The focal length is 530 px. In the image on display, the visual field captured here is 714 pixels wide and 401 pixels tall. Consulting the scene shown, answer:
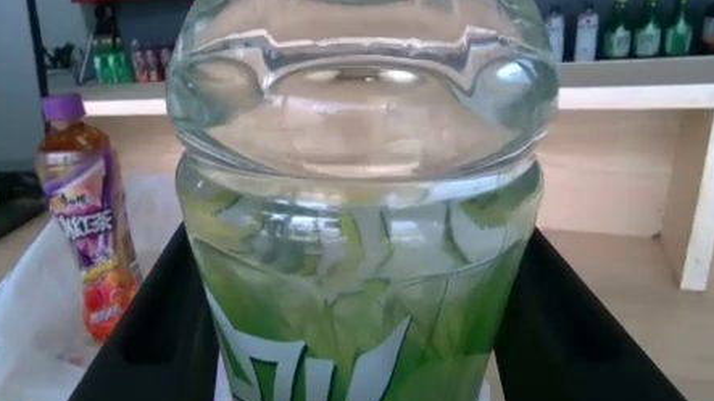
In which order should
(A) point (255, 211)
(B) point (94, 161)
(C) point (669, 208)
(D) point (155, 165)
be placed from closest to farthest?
(A) point (255, 211), (B) point (94, 161), (C) point (669, 208), (D) point (155, 165)

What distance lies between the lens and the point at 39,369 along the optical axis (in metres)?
0.41

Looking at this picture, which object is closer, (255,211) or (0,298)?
(255,211)

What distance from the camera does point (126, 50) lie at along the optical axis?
2.21 m

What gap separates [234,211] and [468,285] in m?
0.04

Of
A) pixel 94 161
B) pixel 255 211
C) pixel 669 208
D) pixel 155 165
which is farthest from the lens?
pixel 155 165

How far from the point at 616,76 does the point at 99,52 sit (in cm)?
220.4

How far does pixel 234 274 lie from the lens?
0.275 feet

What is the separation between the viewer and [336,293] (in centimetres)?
8.2

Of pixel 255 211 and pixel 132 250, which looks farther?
pixel 132 250

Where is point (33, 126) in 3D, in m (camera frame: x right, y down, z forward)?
(-0.421, -0.096, 0.657)

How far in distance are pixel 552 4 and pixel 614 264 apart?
5.323 ft

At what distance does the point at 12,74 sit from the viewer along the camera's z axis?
647 mm

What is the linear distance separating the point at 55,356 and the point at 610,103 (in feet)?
1.69

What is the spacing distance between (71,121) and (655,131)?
20.96 inches

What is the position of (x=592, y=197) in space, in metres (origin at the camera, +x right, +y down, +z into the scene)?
(0.248, -0.002, 0.586)

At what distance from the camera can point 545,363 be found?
8.7cm

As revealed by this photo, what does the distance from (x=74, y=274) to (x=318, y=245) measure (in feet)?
1.56

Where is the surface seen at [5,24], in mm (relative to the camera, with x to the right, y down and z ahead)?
(-432, -217, 624)

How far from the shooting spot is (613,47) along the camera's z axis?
1.81m

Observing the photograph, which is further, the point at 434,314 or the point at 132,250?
the point at 132,250

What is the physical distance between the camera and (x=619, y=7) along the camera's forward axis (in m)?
1.79

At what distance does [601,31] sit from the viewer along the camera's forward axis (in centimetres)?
185.1
